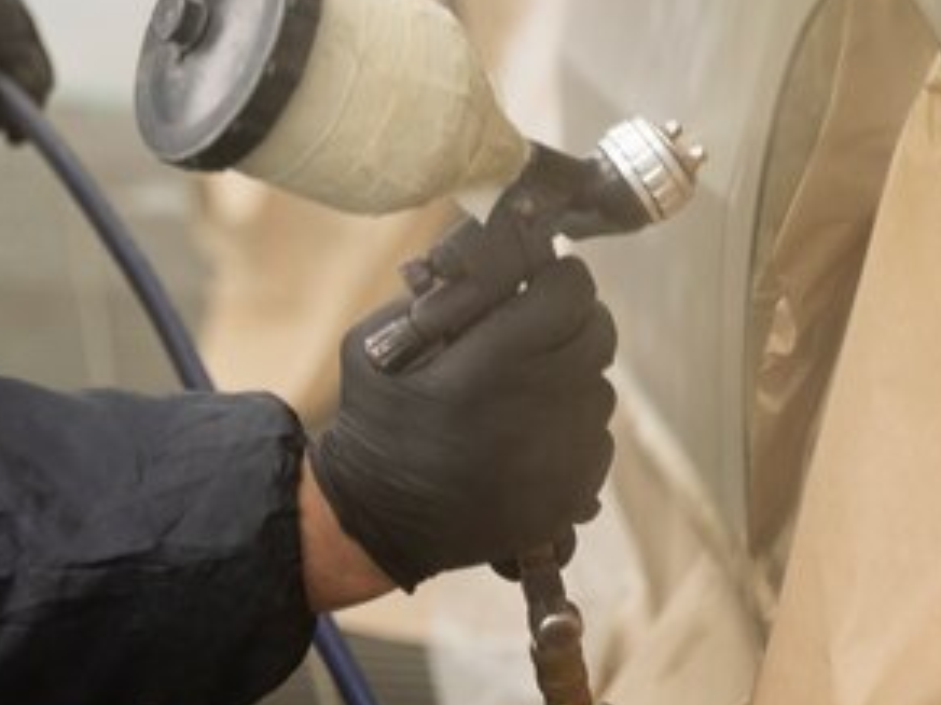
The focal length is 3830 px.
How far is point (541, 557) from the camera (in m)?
1.419
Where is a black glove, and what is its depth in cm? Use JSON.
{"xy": [476, 434], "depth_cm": 135.6}
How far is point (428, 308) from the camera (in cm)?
136.1
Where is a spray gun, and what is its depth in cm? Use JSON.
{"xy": [383, 150], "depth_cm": 128.6}
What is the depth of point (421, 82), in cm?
128.5
